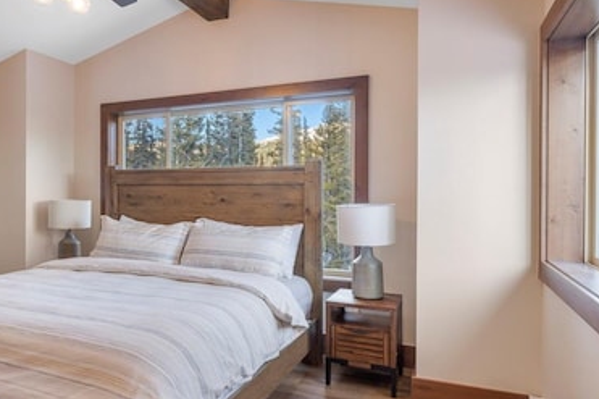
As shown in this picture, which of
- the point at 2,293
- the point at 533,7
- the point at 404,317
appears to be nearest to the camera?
the point at 2,293

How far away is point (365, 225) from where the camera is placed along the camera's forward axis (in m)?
3.05

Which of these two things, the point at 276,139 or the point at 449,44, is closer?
the point at 449,44

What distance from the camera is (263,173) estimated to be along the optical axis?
3.66 metres

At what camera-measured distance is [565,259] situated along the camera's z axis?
266 centimetres

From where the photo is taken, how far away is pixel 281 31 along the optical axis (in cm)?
380

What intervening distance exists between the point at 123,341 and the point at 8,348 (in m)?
0.48

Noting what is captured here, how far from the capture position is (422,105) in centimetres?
295

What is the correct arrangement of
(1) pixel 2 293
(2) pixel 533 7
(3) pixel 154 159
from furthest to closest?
(3) pixel 154 159 → (2) pixel 533 7 → (1) pixel 2 293

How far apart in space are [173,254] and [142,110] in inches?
63.5

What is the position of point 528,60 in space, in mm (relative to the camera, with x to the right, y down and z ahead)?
(1200, -750, 2812)

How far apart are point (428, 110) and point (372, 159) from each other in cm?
74

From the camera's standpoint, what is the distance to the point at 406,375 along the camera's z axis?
11.1 ft

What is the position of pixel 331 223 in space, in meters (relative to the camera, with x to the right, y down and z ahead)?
(0.23, 0.19, 3.82)

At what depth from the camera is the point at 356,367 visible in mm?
3191

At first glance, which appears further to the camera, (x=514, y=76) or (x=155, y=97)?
(x=155, y=97)

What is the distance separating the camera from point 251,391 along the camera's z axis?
2327 mm

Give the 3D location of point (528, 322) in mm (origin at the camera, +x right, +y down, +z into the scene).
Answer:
(1218, 673, 2839)

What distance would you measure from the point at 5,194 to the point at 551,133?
13.8ft

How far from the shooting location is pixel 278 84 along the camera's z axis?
150 inches

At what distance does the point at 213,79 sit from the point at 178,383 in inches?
115

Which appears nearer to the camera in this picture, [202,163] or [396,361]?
[396,361]

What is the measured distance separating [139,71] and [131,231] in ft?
5.36
